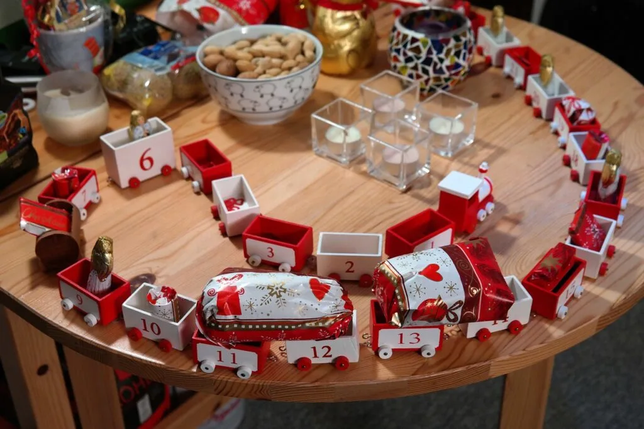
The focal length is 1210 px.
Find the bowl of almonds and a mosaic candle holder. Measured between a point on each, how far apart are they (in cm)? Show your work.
Bowl of almonds: pixel (261, 71), depth ~ 135.1 cm
Mosaic candle holder: pixel (432, 47), depth ~ 139.2 cm
Gap across the image ~ 19.7 cm
Depth gap = 139.2 - 135.1 = 4.1 cm
Straight-line distance = sqrt(gap across the image**2 + depth gap**2) = sqrt(19.7**2 + 4.1**2) = 20.1 cm
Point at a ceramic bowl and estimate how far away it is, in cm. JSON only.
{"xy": [260, 91], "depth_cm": 134.0}
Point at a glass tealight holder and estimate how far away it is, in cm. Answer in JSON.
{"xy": [399, 153], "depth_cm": 129.1}
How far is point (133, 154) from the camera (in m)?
1.285
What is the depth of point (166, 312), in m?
1.095
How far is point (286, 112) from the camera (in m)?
1.382
